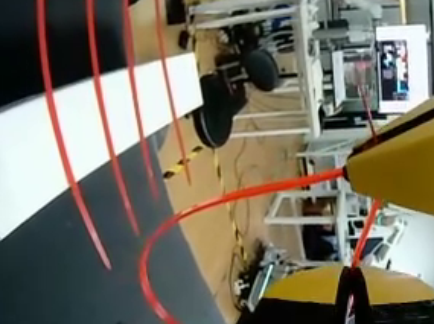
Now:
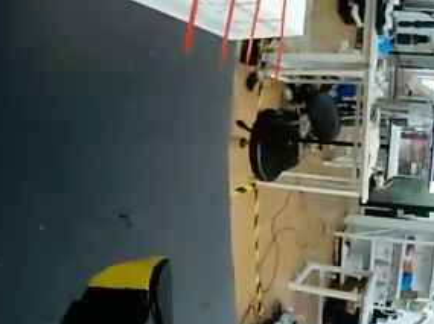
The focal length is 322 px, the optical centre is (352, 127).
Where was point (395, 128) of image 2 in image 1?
[336, 54]
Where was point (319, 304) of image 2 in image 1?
[296, 231]
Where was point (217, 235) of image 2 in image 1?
[188, 278]
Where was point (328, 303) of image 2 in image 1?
[305, 228]
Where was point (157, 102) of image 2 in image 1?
[98, 226]
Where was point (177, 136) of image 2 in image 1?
[126, 236]
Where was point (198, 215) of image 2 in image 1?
[168, 277]
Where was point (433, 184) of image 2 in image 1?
[382, 104]
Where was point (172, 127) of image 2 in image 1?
[119, 233]
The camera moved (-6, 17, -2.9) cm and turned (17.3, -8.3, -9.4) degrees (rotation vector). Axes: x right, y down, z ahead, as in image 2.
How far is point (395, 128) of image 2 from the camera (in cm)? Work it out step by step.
Match in image 1: (336, 54)
Lens distortion: small
With the camera's turn undone = (336, 54) rotated by (-17.3, 8.3, 9.4) degrees = (387, 154)
Disparity in y = 154 - 128 = 26 px
Pixels from centre = 154 - 127 = 27 px
Depth = (focal length * move down - pixels from centre * move ahead) / disparity = (322 * 17 - 27 * (-2.9)) / 26 = (5474 - (-78.3)) / 26 = 5552.3 / 26 = 213.6 cm
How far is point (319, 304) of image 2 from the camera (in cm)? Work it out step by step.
Match in image 1: (296, 231)
Lens distortion: too large to triangulate
Estimated depth ~ 357.5 cm
